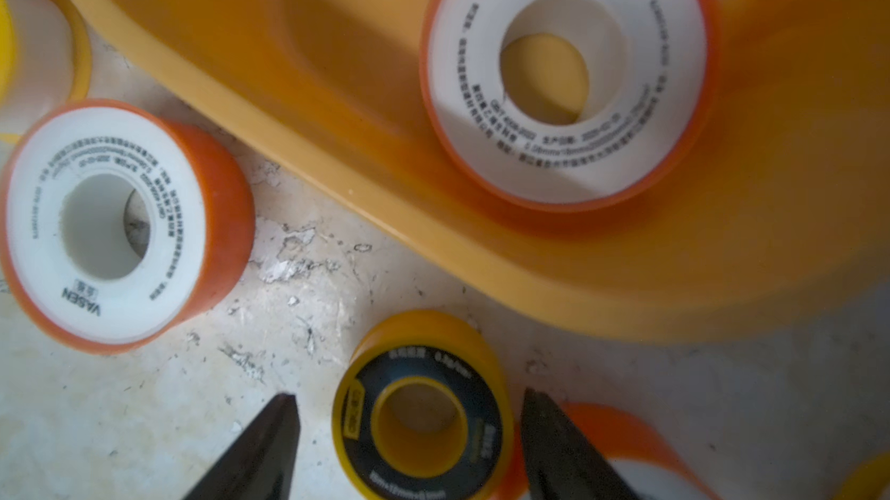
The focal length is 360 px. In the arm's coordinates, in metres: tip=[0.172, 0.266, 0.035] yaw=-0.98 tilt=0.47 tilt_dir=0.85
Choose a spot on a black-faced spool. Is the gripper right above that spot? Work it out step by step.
Black-faced spool: pixel (425, 433)
Spot straight below the gripper: (402, 398)
Offset right in the image ≈ 0.006 m
Offset up in the image ≈ -0.018 m
Image right, in the arm's axes = (cos(yaw), sin(yaw)) = (cos(-0.98), sin(-0.98)) = (0.557, -0.830)
Image up, in the arm's axes = (-sin(yaw), cos(yaw)) = (0.830, 0.557)
Move = offset right · image right + offset up · image up = 0.006 · (0.557, -0.830) + (-0.018) · (0.830, 0.557) = (-0.012, -0.015) m
Goal = tip + move = (0.172, 0.266) + (-0.012, -0.015) = (0.160, 0.251) m
Distance to move = √((-0.012)² + (-0.015)²) = 0.019 m
Lined up (within 0.02 m)? 0.019 < 0.02, so yes
